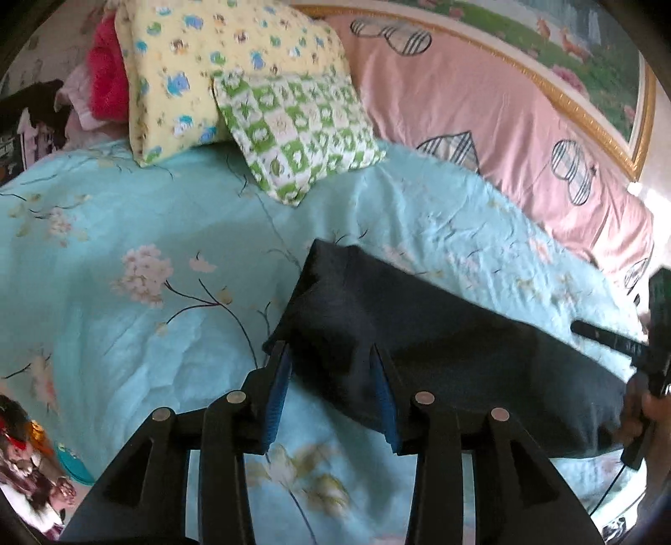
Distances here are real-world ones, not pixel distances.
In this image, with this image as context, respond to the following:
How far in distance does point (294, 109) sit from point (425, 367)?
0.373m

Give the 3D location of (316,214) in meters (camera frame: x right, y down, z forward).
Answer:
(-0.016, -0.084, 0.315)

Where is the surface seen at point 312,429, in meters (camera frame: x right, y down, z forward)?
(-0.011, 0.090, 0.139)

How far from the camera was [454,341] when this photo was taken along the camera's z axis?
0.605 feet

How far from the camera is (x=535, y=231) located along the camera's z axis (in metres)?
0.493

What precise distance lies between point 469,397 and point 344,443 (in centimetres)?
9.8

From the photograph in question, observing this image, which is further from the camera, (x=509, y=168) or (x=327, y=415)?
(x=509, y=168)

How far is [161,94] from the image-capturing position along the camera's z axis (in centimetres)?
19.3

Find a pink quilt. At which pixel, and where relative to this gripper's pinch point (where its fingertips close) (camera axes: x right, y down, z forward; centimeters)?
(482, 105), offset (36.2, -45.3, 29.2)

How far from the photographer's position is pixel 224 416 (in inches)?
2.63

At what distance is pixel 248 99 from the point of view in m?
0.281

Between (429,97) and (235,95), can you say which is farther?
(429,97)

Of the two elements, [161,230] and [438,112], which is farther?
[438,112]

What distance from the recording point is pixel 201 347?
0.155 metres

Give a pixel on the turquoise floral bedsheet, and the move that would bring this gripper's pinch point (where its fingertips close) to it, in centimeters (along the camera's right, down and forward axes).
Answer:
(125, 209), offset (-21.4, -11.1, 7.0)

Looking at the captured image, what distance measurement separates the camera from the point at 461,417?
0.227 feet

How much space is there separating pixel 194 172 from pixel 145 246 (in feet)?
0.578

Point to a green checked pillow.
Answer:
[293, 125]

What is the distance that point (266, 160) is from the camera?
313mm

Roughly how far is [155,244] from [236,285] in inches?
3.74

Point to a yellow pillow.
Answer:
(188, 75)
